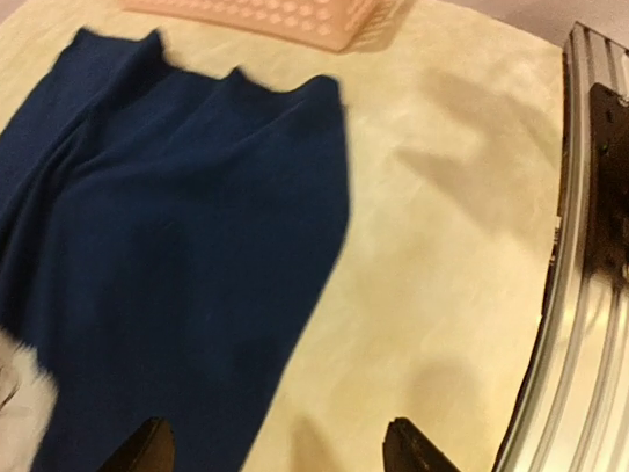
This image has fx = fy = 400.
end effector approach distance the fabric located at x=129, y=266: 14.7 centimetres.
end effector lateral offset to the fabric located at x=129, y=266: Left by 9.5 centimetres.
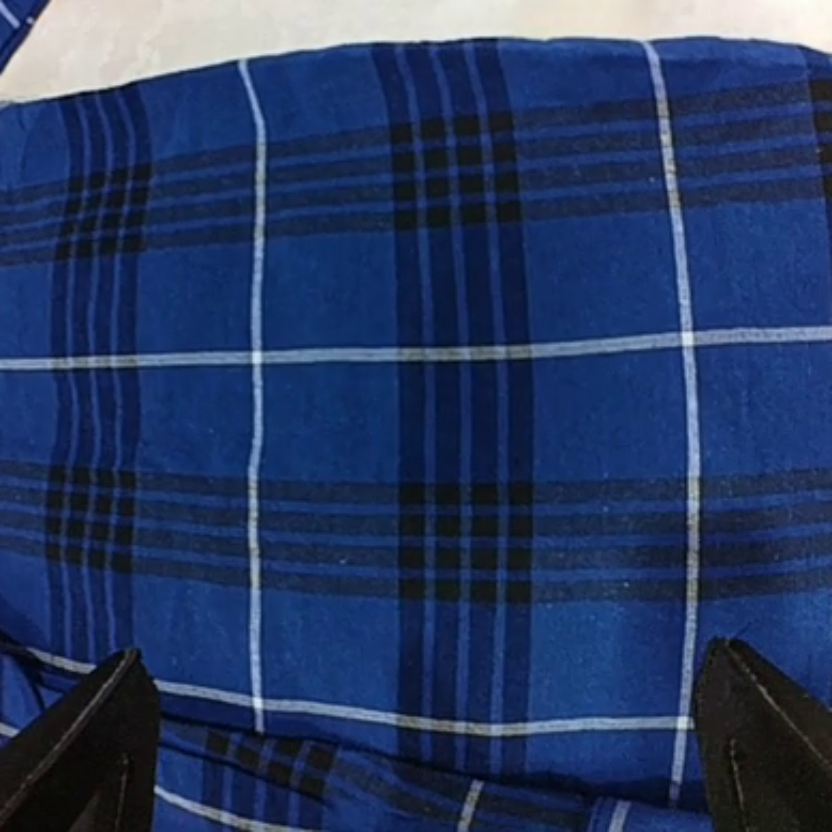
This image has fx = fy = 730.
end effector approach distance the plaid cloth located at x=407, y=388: 11.6 centimetres.
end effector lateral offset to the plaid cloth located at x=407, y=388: Left by 0.4 centimetres.
